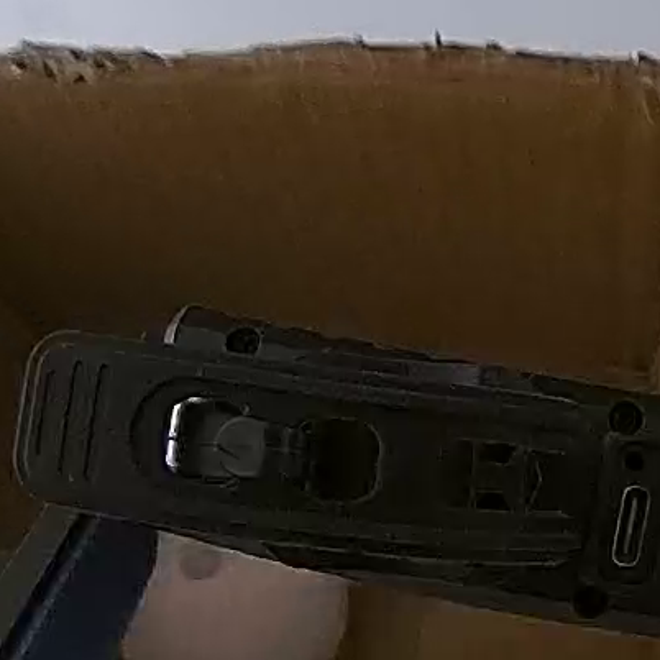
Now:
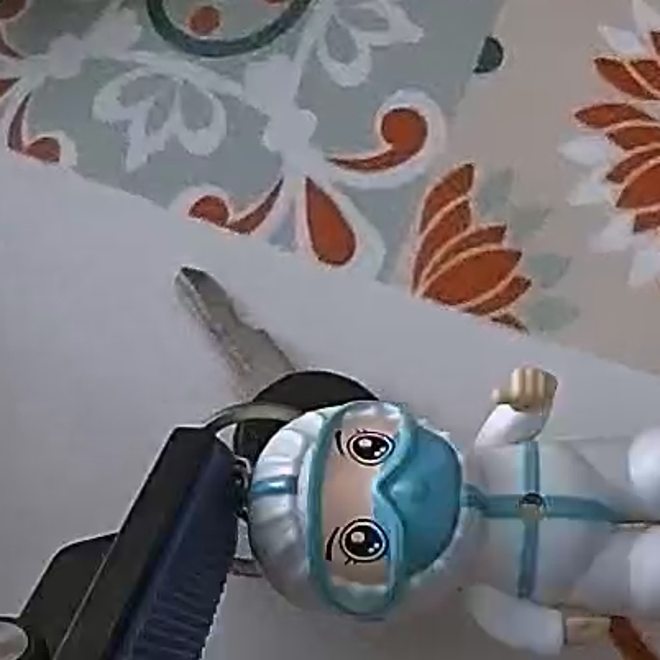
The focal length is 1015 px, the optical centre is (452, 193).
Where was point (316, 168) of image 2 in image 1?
out of view
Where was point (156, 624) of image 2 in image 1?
on the gripper
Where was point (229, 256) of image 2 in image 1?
out of view
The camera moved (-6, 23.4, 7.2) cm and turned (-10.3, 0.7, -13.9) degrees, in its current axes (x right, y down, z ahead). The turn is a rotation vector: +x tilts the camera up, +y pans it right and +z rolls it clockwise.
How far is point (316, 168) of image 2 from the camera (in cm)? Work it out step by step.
Same point in image 1: out of view, so can't triangulate
Estimated depth: about 15.5 cm
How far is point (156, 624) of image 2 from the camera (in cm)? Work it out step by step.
Same point in image 1: it moves with the camera, so can't triangulate
Estimated depth: about 8.2 cm
